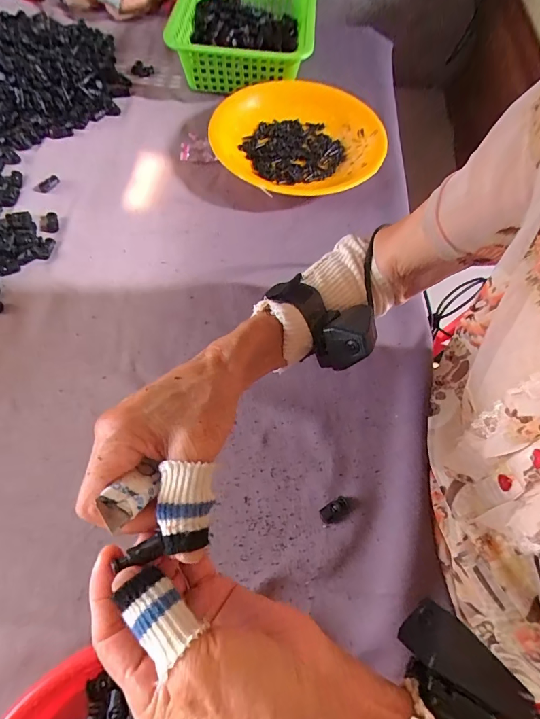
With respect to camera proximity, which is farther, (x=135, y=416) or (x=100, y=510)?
(x=135, y=416)

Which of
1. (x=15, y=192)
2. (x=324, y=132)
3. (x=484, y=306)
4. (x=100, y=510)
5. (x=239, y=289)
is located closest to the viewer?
(x=100, y=510)

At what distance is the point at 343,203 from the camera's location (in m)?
0.535

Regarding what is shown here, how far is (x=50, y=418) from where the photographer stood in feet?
1.244

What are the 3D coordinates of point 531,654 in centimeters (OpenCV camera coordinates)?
(19.1, 21.5, 27.9)

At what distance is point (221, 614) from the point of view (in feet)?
0.687

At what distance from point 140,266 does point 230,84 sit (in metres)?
0.375

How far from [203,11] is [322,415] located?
2.507 ft

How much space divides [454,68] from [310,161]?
144.3cm

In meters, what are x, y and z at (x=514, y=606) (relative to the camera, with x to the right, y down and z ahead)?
(0.179, 0.181, 0.280)

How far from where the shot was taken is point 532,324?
0.761 ft

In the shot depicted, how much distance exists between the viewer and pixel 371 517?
13.76 inches

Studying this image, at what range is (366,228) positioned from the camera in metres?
0.524

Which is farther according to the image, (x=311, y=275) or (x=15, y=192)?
(x=15, y=192)

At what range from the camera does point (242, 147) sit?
0.565 meters

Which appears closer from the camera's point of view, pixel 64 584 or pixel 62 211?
pixel 64 584

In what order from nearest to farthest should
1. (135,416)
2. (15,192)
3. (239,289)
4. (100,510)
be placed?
1. (100,510)
2. (135,416)
3. (239,289)
4. (15,192)

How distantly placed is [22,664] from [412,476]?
34.6 cm

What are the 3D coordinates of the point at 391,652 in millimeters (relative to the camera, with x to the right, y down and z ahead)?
(95, 229, 299)

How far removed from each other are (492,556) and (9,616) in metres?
0.379

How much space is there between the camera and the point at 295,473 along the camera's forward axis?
0.367m

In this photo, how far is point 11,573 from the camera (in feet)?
1.046

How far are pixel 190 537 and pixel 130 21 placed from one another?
0.924 metres
